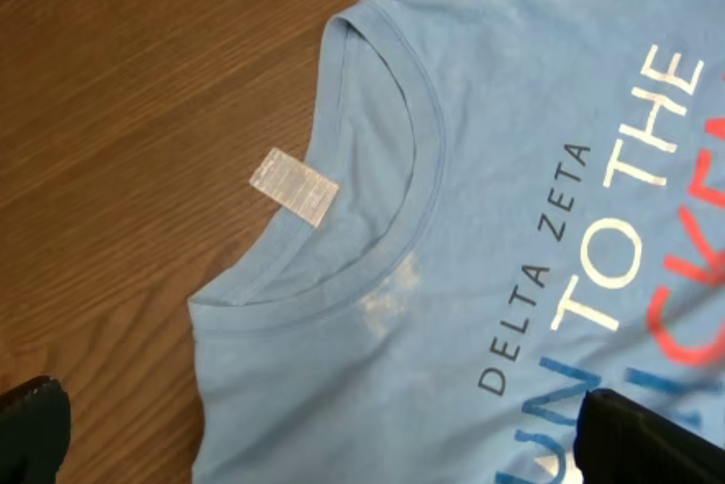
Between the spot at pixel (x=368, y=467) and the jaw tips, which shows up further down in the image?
The spot at pixel (x=368, y=467).
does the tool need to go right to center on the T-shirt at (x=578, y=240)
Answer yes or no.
Yes.
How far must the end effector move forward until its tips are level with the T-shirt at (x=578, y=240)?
~189 millimeters.
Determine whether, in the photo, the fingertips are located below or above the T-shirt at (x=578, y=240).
Below.
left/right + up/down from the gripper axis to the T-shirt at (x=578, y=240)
139 millimeters to the right, 68 millimeters down.
